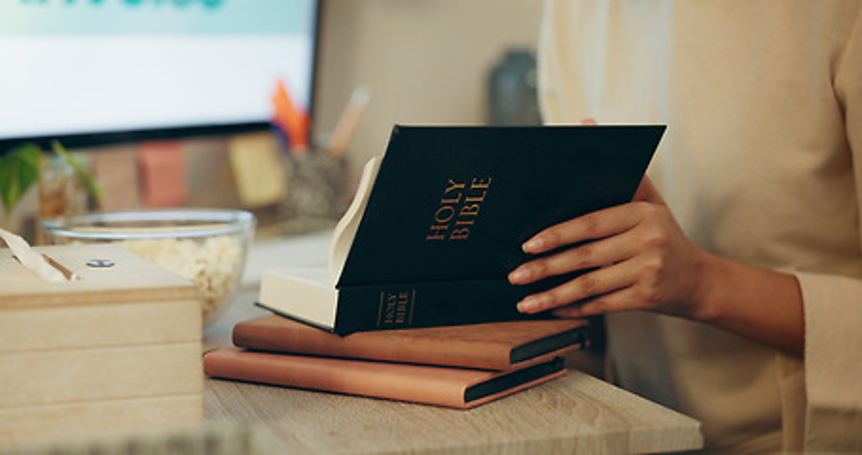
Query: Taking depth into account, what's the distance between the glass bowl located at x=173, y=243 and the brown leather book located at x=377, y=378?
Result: 22.2 centimeters.
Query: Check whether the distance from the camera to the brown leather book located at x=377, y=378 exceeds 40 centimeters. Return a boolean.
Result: True
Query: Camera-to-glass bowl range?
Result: 100.5 centimeters.
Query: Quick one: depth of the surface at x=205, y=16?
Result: 144.0 centimeters.
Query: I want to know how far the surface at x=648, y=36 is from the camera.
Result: 115.4 centimeters.
